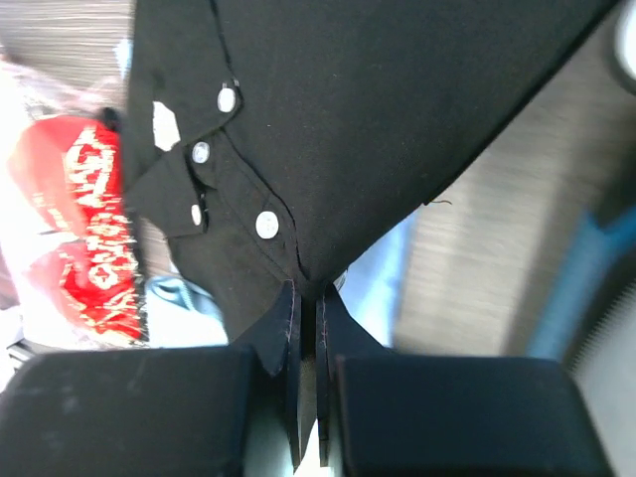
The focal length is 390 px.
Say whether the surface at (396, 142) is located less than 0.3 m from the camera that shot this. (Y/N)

Y

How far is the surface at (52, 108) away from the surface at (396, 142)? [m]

0.313 m

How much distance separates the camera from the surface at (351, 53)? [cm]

Roughly 16.8 cm.

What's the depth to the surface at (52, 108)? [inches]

Somewhere near 12.9 in.

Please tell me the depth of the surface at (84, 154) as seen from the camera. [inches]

Maybe 12.8 in.

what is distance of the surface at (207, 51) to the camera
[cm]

Estimated at 20.3 cm.

